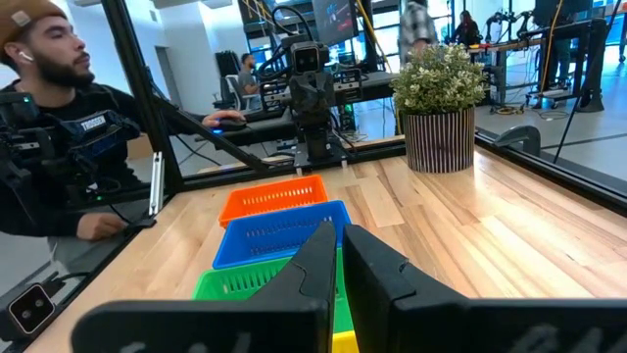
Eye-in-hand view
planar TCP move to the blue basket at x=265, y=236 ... Left by 7.3 cm, down by 16.0 cm
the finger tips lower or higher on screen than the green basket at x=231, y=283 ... Higher
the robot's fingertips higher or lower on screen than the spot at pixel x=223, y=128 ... Lower
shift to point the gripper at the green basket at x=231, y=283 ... Left by 9.1 cm, down by 15.2 cm
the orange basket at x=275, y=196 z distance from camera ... 49.4 cm
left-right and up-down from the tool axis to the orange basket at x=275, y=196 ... Left by 6.8 cm, down by 14.3 cm
